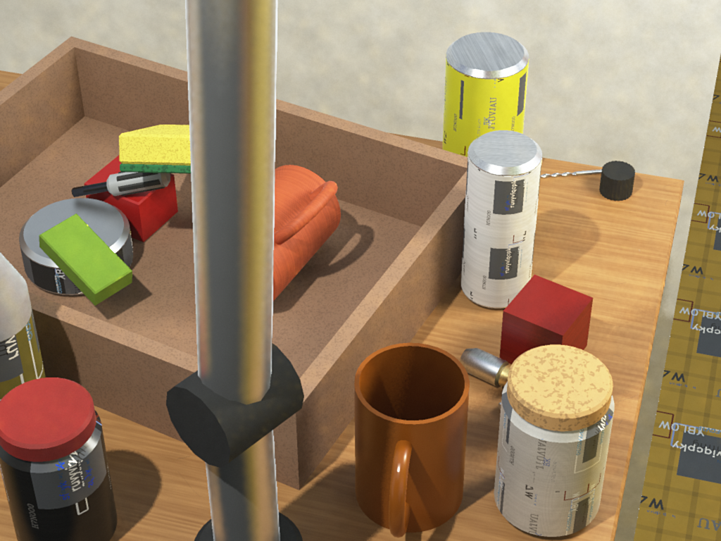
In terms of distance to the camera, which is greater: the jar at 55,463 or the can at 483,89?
The can

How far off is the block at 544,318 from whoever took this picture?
105.1 cm

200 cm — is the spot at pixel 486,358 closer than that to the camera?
Yes

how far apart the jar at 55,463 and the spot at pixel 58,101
48.1 cm

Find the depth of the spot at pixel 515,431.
91.1 cm

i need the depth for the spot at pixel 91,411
89.5 cm

